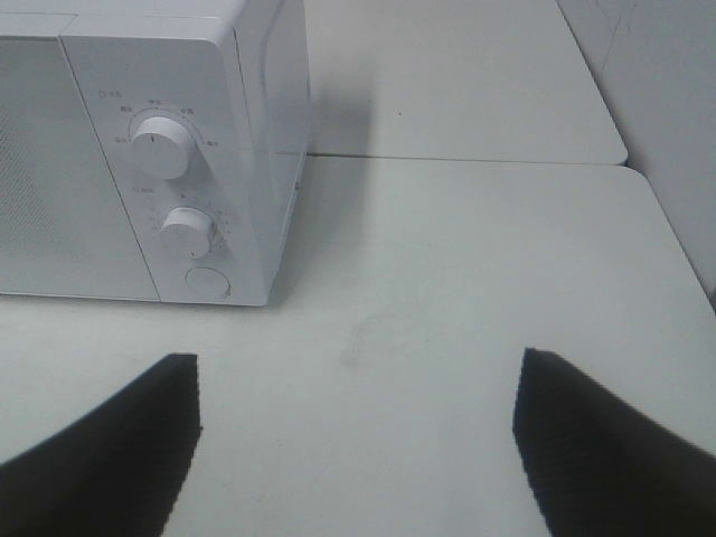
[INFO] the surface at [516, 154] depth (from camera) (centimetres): 68.3
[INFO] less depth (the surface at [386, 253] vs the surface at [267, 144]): surface at [267, 144]
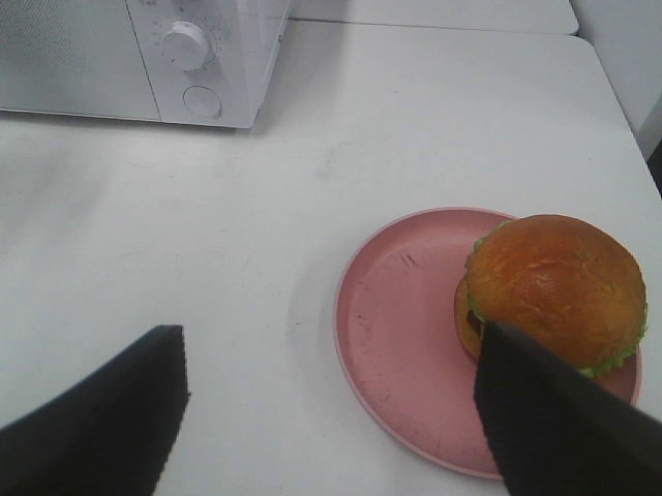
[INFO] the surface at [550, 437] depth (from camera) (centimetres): 8.7
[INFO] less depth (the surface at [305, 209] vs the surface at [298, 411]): surface at [298, 411]
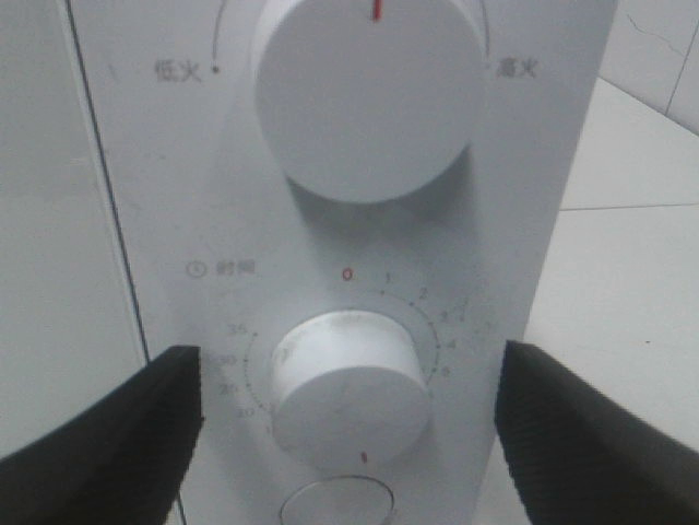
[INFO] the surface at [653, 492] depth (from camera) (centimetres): 6.6
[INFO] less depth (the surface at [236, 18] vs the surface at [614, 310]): surface at [236, 18]
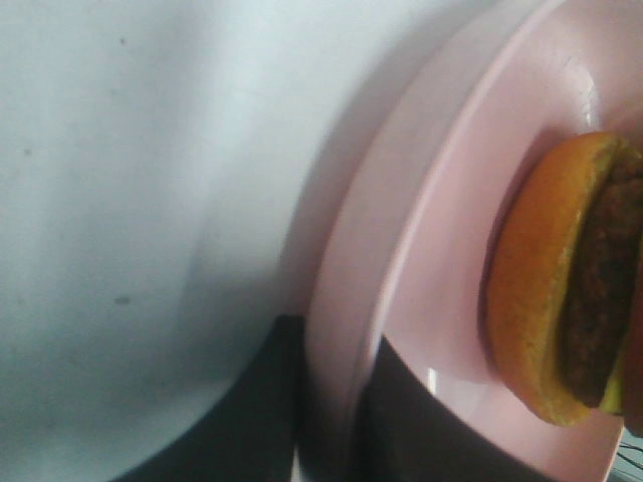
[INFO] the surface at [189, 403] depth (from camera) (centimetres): 11.6
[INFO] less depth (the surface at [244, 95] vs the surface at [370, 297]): surface at [370, 297]
